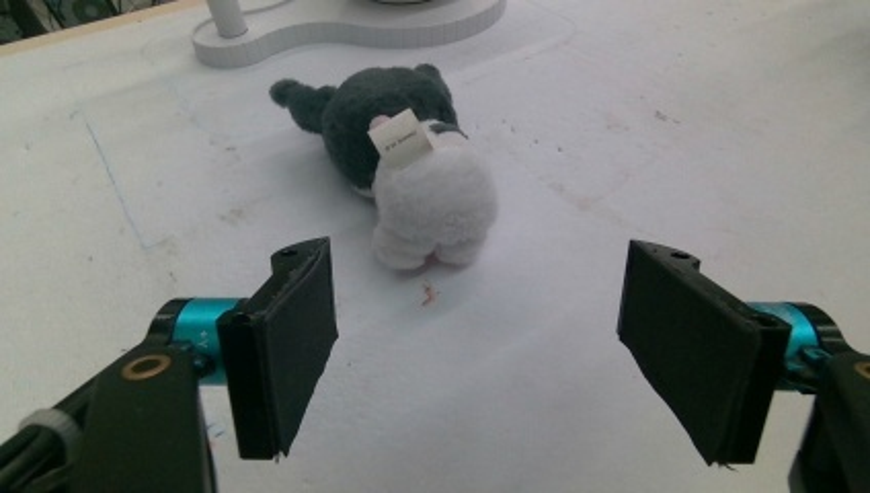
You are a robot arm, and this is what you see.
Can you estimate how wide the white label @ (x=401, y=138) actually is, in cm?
1.7 cm
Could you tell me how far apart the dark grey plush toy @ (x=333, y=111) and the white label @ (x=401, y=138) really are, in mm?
55 mm
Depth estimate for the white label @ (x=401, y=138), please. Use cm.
15.7 cm
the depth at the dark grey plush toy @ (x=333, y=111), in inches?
7.7 in
